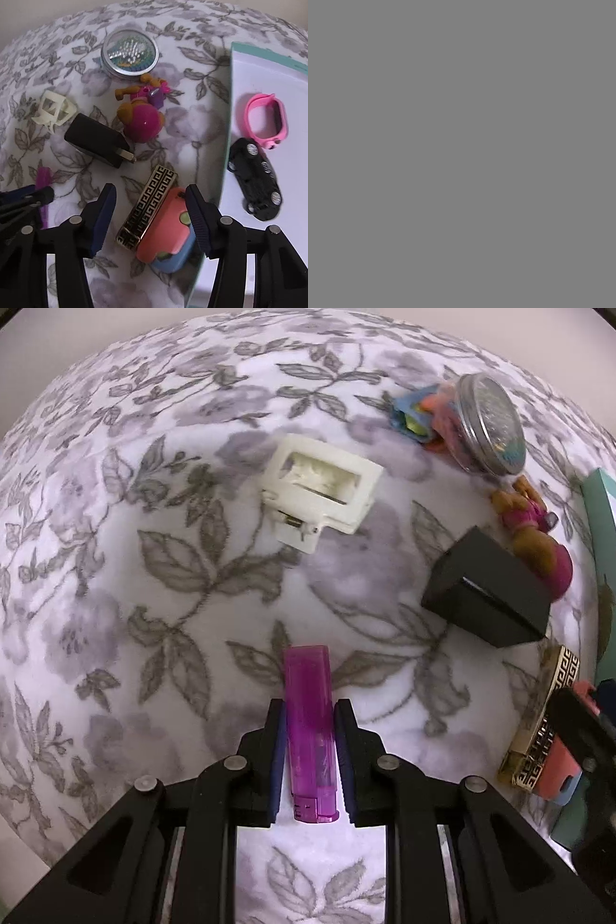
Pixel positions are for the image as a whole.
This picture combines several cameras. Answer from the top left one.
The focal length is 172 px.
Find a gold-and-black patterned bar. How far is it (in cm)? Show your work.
Location: (149, 209)
Edges: (136, 202), (157, 213)
Apparent size = sqrt((157 - 136)^2 + (213 - 202)^2) = 24 px
Physical size: about 1.9 cm
Distance = focal length * physical size / apparent size = 172 * 1.9 / 24 = 13.6 cm
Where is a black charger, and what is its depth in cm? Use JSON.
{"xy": [97, 143], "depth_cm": 14.1}
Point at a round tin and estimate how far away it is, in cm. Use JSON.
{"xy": [129, 56], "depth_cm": 18.2}
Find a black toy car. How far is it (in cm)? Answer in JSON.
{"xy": [254, 180], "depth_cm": 11.6}
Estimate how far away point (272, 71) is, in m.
0.179
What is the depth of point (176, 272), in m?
0.120
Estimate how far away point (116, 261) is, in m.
0.132
